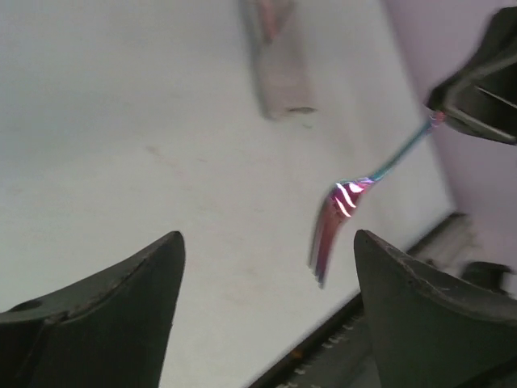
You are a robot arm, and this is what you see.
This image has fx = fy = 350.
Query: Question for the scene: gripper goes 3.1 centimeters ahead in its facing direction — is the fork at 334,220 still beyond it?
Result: yes
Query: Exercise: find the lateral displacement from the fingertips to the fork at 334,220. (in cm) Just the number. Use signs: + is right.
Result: +4.0
